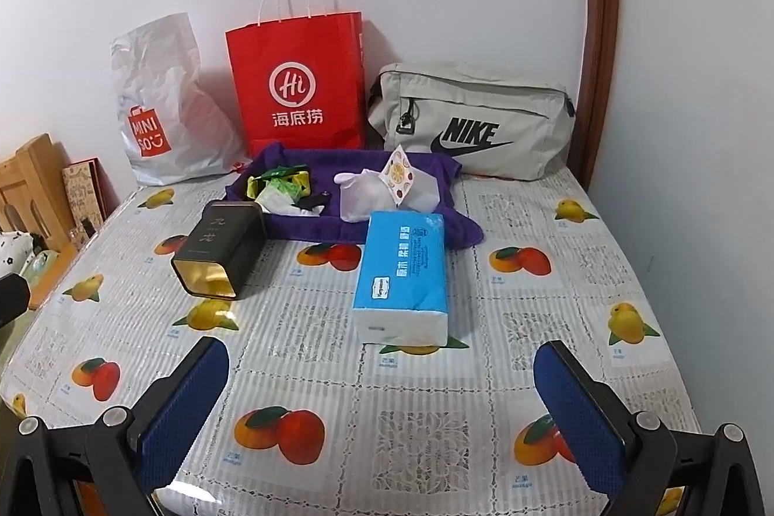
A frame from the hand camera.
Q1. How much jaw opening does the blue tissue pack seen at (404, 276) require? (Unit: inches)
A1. 3.4

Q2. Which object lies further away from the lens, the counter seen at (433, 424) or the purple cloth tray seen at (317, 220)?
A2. purple cloth tray

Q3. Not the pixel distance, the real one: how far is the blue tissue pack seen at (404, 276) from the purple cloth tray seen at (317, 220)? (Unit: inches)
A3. 6.7

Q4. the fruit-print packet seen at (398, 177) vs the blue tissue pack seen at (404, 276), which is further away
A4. fruit-print packet

